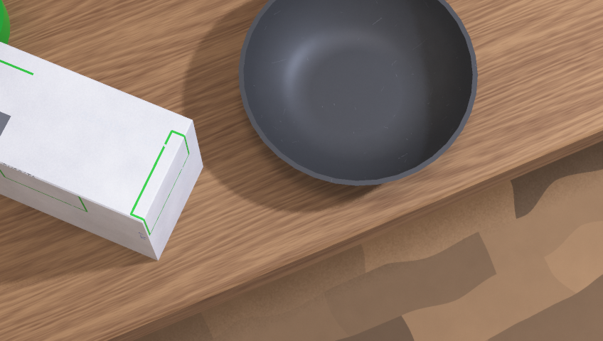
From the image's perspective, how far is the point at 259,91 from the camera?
0.793 meters

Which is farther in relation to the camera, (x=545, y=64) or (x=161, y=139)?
(x=545, y=64)

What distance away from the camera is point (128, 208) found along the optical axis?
0.706 meters

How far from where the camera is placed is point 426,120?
799 mm

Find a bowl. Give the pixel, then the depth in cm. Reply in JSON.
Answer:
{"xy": [358, 85], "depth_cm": 81.2}

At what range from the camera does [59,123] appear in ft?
2.369

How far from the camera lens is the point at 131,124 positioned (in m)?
0.722

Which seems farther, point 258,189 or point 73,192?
point 258,189

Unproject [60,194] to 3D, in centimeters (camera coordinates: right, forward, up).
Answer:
(-13.2, 72.4, -1.3)

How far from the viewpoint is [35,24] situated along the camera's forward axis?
830mm

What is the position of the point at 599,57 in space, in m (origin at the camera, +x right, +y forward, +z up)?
(0.185, 0.822, 0.070)

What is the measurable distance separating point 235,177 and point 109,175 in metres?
0.106

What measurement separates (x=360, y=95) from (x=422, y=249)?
0.757 metres

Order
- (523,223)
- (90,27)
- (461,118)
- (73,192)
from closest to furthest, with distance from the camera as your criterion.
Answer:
1. (73,192)
2. (461,118)
3. (90,27)
4. (523,223)

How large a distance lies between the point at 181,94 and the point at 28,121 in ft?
0.396

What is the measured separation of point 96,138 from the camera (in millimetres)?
719

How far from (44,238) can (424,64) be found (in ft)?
0.829

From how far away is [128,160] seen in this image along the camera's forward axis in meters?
0.715
